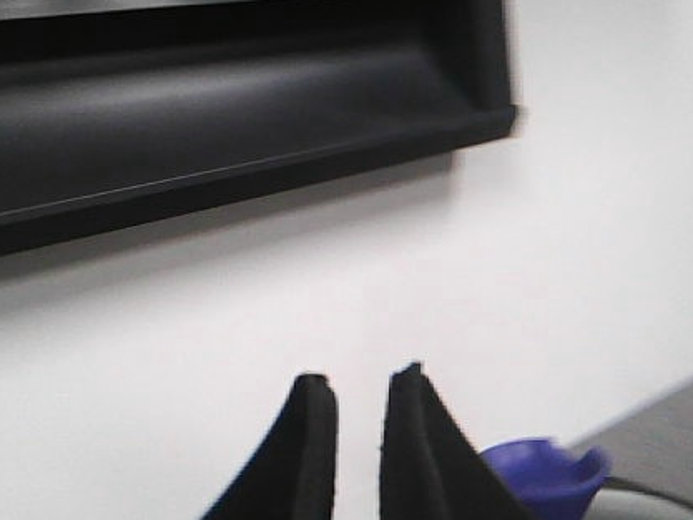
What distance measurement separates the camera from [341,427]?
0.643 metres

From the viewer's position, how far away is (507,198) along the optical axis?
0.706m

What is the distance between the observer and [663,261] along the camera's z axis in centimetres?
83.0

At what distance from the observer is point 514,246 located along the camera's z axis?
0.718m

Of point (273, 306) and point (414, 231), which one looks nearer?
point (273, 306)

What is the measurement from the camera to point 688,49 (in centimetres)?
81.3

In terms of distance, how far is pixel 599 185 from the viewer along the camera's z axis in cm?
76.6

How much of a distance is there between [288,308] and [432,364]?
0.149m

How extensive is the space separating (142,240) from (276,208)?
99 mm

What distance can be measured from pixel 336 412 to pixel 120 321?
45.6cm

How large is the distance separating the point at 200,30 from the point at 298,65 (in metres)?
0.072

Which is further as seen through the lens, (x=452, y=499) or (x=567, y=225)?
(x=567, y=225)

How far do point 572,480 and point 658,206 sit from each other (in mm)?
521

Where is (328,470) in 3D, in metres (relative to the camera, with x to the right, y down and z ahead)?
(-0.002, 0.023, 0.093)

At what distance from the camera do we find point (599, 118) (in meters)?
0.754

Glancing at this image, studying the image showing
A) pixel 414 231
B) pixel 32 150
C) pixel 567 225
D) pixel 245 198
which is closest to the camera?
pixel 32 150

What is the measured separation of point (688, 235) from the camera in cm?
84.9

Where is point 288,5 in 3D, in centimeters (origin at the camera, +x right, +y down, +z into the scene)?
(-3.8, -16.4, 52.0)

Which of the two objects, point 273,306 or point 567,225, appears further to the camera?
point 567,225

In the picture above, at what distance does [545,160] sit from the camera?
72.4 centimetres

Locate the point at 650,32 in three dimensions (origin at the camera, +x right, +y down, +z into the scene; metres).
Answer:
(0.295, -0.220, 0.777)

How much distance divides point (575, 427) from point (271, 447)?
0.748 metres

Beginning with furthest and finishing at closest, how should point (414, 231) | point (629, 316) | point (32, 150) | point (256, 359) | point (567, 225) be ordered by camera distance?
point (629, 316), point (567, 225), point (414, 231), point (256, 359), point (32, 150)
